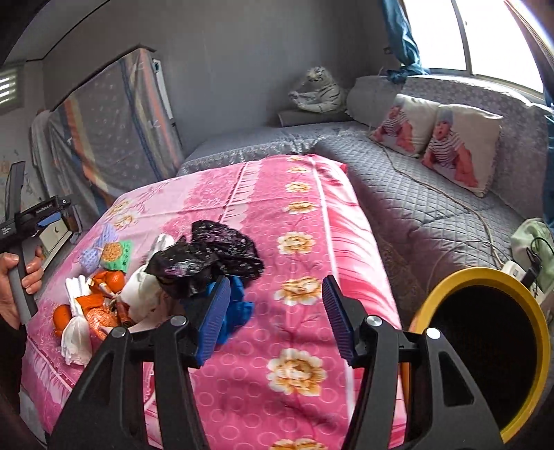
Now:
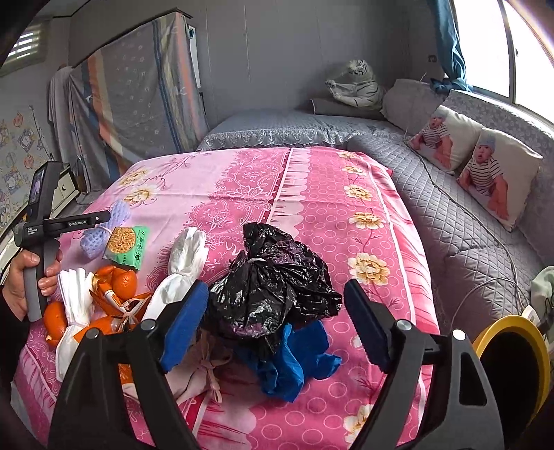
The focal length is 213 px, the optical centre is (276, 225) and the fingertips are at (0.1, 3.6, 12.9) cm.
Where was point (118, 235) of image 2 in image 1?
[108, 249]
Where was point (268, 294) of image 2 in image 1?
[193, 256]
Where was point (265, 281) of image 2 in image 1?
[194, 250]
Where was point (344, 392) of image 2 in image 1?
[267, 336]
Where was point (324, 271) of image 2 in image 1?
[252, 247]
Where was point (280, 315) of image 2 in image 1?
[200, 267]
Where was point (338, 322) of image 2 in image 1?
[263, 284]
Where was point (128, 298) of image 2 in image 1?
[118, 290]
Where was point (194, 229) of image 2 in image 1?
[164, 235]
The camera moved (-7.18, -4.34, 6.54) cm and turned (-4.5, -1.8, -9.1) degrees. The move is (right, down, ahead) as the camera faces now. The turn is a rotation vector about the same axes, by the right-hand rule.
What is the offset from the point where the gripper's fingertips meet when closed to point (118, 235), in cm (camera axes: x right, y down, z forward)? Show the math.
In image 1: (108, 249)
Lens distortion: too large to triangulate
Estimated depth ≈ 24.5 cm
Right of the camera ≈ -22.9 cm
Down from the camera ≈ 1.6 cm
From the fingertips = (right, down, depth) − fingertips = (-22.9, 1.6, 24.5) − (0.1, 3.6, 12.9) = (-23.0, -2.0, 11.6) cm
Between the fingers? no
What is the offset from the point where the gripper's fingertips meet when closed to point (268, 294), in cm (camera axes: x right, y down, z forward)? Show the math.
In image 1: (193, 256)
Lens distortion: too large to triangulate
Estimated depth ≈ 13.3 cm
Right of the camera ≈ -0.6 cm
Down from the camera ≈ 4.5 cm
From the fingertips = (right, down, depth) − fingertips = (-0.6, 4.5, 13.3) − (0.1, 3.6, 12.9) = (-0.7, 0.9, 0.4) cm
Between the fingers? yes
